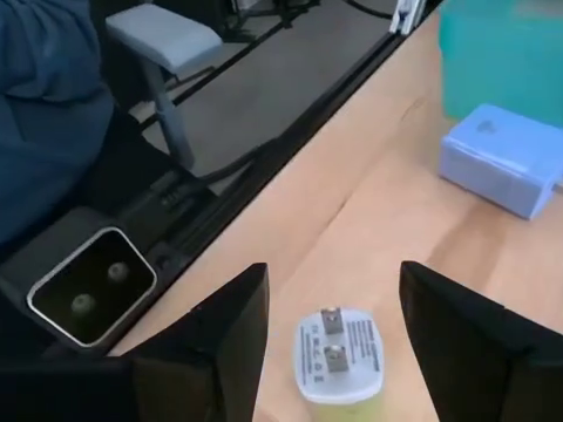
The depth of the small green-and-white plug block near (336, 360) is 0.124 m.
The real-world distance between the small green-and-white plug block near (336, 360) and the surface at (399, 120) is approximately 0.186 m.
The surface at (472, 19) sits 0.199 m from the camera.
From where the picture was taken, the pale blue plug block near (515, 158) is about 0.181 m away.
The surface at (194, 89) is at a depth of 1.938 m.
Straight-line distance, the pale blue plug block near (515, 158) to the surface at (472, 19): 0.081 m.
From the viewpoint, the surface at (399, 120) is farther than the surface at (88, 224) by approximately 0.100 m.
The range from the camera to the surface at (233, 374) is 0.069 m.
